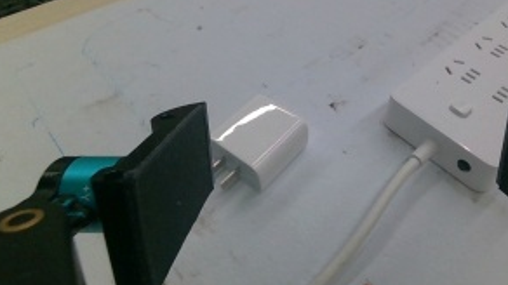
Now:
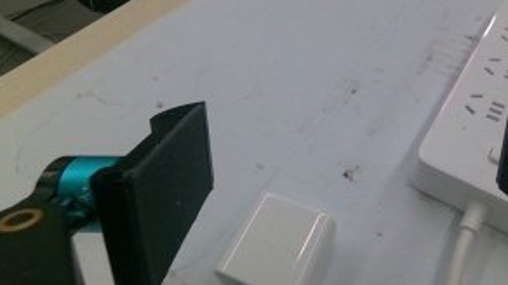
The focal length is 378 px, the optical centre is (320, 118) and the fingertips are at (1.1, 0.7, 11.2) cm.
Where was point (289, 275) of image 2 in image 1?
[259, 151]
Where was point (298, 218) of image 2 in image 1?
[281, 120]
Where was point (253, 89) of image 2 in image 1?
[277, 30]
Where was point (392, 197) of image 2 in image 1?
[364, 129]
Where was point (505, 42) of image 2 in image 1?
[503, 27]
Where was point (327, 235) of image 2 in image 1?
[299, 135]
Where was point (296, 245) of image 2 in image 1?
[271, 134]
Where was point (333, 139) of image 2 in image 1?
[330, 78]
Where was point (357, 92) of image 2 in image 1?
[363, 48]
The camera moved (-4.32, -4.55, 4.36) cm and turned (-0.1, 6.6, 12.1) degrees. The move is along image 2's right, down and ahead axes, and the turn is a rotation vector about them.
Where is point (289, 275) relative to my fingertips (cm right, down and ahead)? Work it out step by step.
Match in image 1: (259, 151)
Lens distortion: small
Without the rotation = (259, 151) rotated by (0.1, -6.6, -12.1) degrees = (222, 168)
Disparity in y = 168 - 275 = -107 px
Pixels from centre = 168 - 118 = 50 px
Depth = (focal length * move down - pixels from centre * move ahead) / disparity = (378 * (-4.55) - 50 * 4.36) / (-107) = (-1719.9 - 218) / (-107) = -1937.9 / (-107) = 18.1 cm
Right of the camera = (x - centre x) * depth / focal length = (289 - 320) * 18.1 / 378 = -1.5 cm
Down from the camera = (y - centre y) * depth / focal length = (275 - 118) * 18.1 / 378 = 7.5 cm
From the fingertips = (right, down, depth) - fingertips = (-1.5, 7.5, 18.1) - (1.1, 0.7, 11.2) = (-2.6, 6.8, 6.9) cm
Would closing now pinch that exact spot? no
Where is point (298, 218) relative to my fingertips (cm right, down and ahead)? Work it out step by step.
Match in image 1: (281, 120)
Lens distortion: small
Without the rotation = (281, 120) rotated by (0.1, -6.6, -12.1) degrees = (238, 132)
Disparity in y = 132 - 218 = -86 px
Pixels from centre = 132 - 118 = 14 px
Depth = (focal length * move down - pixels from centre * move ahead) / disparity = (378 * (-4.55) - 14 * 4.36) / (-86) = (-1719.9 - 61.04) / (-86) = -1780.94 / (-86) = 20.7 cm
Right of the camera = (x - centre x) * depth / focal length = (298 - 320) * 20.7 / 378 = -1.2 cm
Down from the camera = (y - centre y) * depth / focal length = (218 - 118) * 20.7 / 378 = 5.5 cm
From the fingertips = (right, down, depth) - fingertips = (-1.2, 5.5, 20.7) - (1.1, 0.7, 11.2) = (-2.3, 4.8, 9.5) cm
Would closing now pinch that exact spot? no
